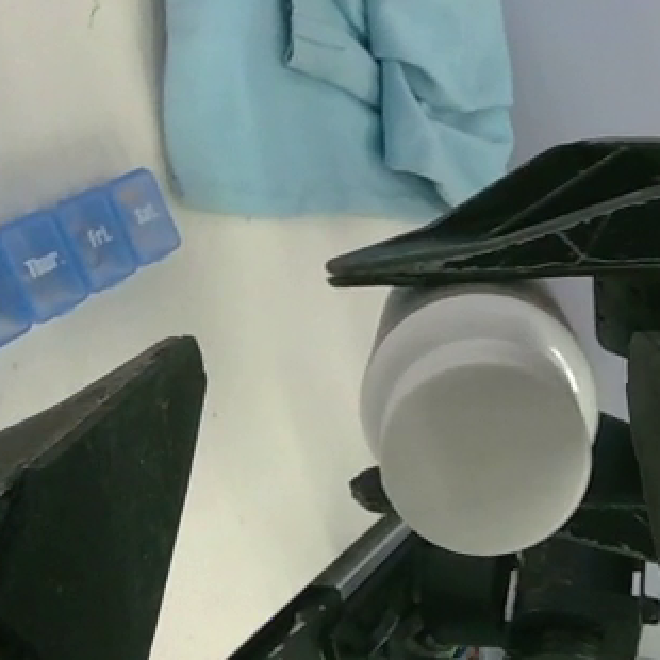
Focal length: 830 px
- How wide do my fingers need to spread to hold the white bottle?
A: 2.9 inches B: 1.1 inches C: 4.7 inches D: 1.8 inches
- D
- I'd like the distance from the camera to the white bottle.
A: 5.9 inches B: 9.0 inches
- A
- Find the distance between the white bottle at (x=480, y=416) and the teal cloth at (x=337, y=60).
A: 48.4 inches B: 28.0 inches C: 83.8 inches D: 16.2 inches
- D
